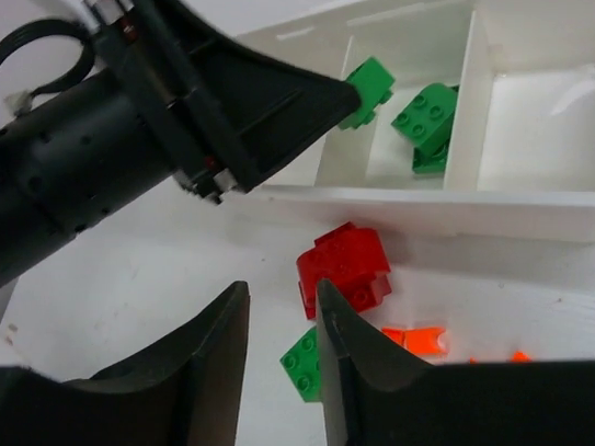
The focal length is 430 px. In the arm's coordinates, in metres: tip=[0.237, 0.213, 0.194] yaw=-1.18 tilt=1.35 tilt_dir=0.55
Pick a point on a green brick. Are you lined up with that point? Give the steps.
Green brick: at (424, 121)
Going straight down, the gripper lands at: (436, 351)
Gap right in the picture ≈ 0.024 m, ignoring height (the point only appears left of the landing spot because of the viewpoint)
Gap up in the picture ≈ 0.145 m
Picture right, in the arm's axes = (cos(yaw), sin(yaw)) = (cos(-1.18), sin(-1.18)) = (0.381, -0.925)
Picture up, in the arm's axes = (-sin(yaw), cos(yaw)) = (0.925, 0.381)
Move = gap right * picture right + gap up * picture up = 0.024 * (0.381, -0.925) + 0.145 * (0.925, 0.381) = (0.143, 0.033) m
Goal = tip + move = (0.237, 0.213) + (0.143, 0.033) = (0.380, 0.246) m
Distance to move = sqrt(0.143^2 + 0.033^2) = 0.147 m
Lined up (within 0.02 m)? 0.147 >= 0.02, so no
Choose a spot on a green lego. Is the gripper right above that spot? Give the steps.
Green lego: at (300, 361)
Going straight down, the gripper lands at: (436, 351)
Gap right in the picture ≈ -0.065 m
Gap up in the picture ≈ -0.007 m
Picture right, in the arm's axes = (cos(yaw), sin(yaw)) = (cos(-1.18), sin(-1.18)) = (0.381, -0.925)
Picture up, in the arm's axes = (-sin(yaw), cos(yaw)) = (0.925, 0.381)
Move = gap right * picture right + gap up * picture up = -0.065 * (0.381, -0.925) + (-0.007) * (0.925, 0.381) = (-0.031, 0.057) m
Goal = tip + move = (0.237, 0.213) + (-0.031, 0.057) = (0.206, 0.270) m
Distance to move = sqrt((-0.031)^2 + 0.057^2) = 0.065 m
Lined up (within 0.02 m)? 0.065 >= 0.02, so no
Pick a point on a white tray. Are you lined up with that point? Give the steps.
White tray: at (541, 44)
Going straight down, the gripper lands at: (436, 351)
Gap right in the picture ≈ 0.102 m
Gap up in the picture ≈ 0.176 m
Picture right, in the arm's axes = (cos(yaw), sin(yaw)) = (cos(-1.18), sin(-1.18)) = (0.381, -0.925)
Picture up, in the arm's axes = (-sin(yaw), cos(yaw)) = (0.925, 0.381)
Move = gap right * picture right + gap up * picture up = 0.102 * (0.381, -0.925) + 0.176 * (0.925, 0.381) = (0.202, -0.027) m
Goal = tip + move = (0.237, 0.213) + (0.202, -0.027) = (0.439, 0.186) m
Distance to move = sqrt(0.202^2 + (-0.027)^2) = 0.204 m
Lined up (within 0.02 m)? 0.204 >= 0.02, so no
